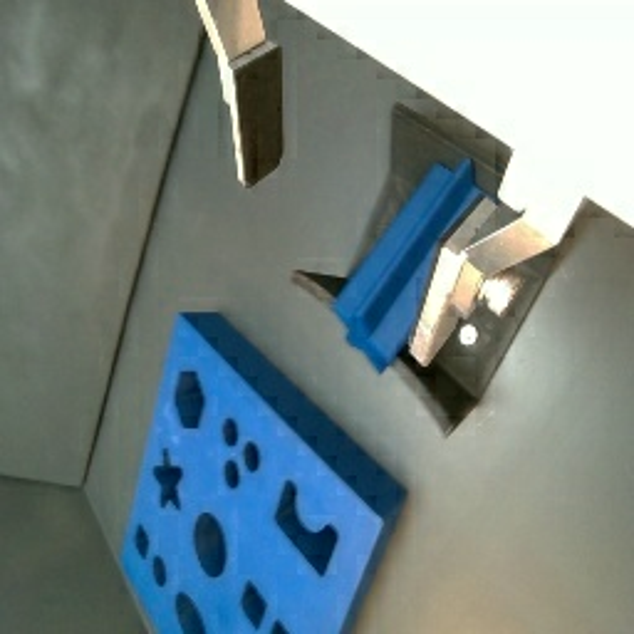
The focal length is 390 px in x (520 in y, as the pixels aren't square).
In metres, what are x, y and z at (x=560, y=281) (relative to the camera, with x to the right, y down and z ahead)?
(0.153, -0.018, 0.234)

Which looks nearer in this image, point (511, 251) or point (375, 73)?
point (511, 251)

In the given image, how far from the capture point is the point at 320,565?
0.923 ft

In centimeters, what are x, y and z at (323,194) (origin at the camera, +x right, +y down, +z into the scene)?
(1.2, -8.0, 32.9)

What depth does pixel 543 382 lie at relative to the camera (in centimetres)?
24.0

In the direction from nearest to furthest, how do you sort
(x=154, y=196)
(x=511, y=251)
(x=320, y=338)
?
(x=511, y=251), (x=320, y=338), (x=154, y=196)

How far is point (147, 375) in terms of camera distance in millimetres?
469

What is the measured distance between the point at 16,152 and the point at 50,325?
0.153 meters

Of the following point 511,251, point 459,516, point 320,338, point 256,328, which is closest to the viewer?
point 511,251

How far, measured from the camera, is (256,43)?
12.4 cm

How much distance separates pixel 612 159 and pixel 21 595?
1.995 feet

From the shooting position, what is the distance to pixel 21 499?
1.693 feet

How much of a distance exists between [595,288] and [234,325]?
29.3 centimetres

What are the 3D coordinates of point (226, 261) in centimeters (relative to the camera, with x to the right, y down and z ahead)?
(-8.4, -4.4, 39.3)

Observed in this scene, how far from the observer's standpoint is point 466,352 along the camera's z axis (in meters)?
0.259

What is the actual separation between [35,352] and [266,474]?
35.9 cm

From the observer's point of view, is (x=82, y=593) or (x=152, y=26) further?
(x=82, y=593)

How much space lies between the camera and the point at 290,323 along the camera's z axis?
0.348m

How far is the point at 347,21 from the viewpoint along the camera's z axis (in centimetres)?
8.7

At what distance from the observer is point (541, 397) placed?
0.240 metres

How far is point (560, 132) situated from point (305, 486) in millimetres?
248

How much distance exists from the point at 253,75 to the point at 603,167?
0.328ft

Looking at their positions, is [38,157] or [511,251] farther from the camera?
[38,157]
